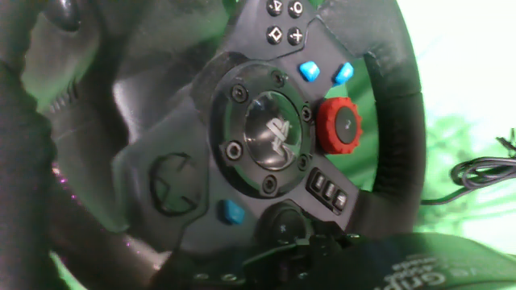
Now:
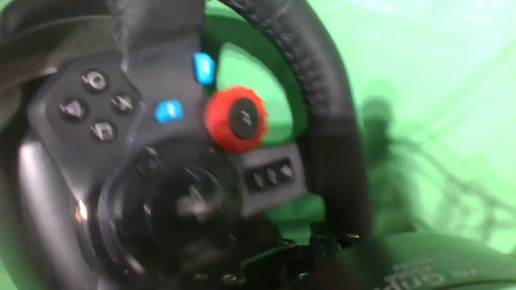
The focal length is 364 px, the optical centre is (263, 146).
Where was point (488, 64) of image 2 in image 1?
out of view
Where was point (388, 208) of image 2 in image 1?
hidden
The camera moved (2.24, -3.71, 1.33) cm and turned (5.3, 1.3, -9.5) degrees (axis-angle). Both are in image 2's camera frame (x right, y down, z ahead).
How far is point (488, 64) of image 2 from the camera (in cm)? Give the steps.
In image 1: out of view, so can't triangulate
Estimated depth ~ 30.1 cm
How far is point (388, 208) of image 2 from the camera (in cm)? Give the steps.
In image 1: hidden, so can't triangulate
Estimated depth ~ 33.8 cm
